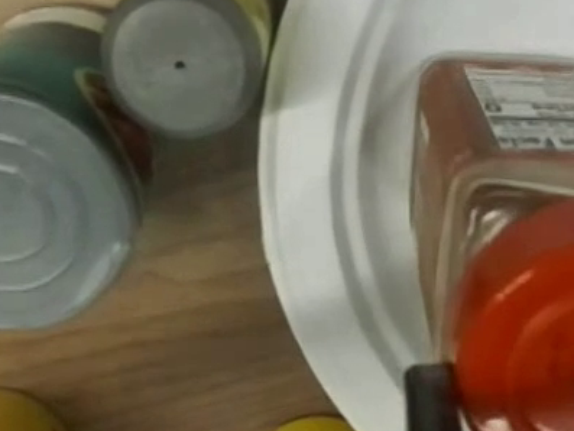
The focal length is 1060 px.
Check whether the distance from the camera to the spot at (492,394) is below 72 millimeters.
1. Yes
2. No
2. No
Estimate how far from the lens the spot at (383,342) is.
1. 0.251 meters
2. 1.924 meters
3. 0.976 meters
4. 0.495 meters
1. 0.251 meters
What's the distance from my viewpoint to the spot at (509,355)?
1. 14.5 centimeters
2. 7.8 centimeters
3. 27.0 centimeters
1. 14.5 centimeters
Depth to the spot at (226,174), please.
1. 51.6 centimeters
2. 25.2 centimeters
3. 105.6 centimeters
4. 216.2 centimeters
2. 25.2 centimeters
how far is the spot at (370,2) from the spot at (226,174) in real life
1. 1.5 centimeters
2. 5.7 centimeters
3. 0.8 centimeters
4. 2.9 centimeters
2. 5.7 centimeters
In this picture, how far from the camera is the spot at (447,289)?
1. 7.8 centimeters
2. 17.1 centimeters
2. 17.1 centimeters
